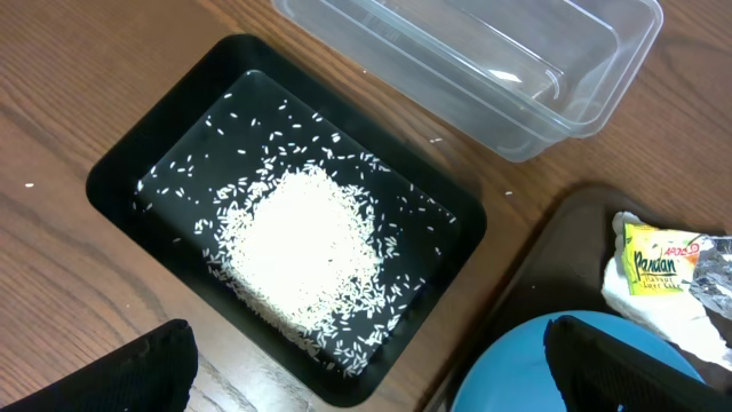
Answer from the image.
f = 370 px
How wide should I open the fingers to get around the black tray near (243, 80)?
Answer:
~11in.
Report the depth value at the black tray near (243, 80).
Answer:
~14in.
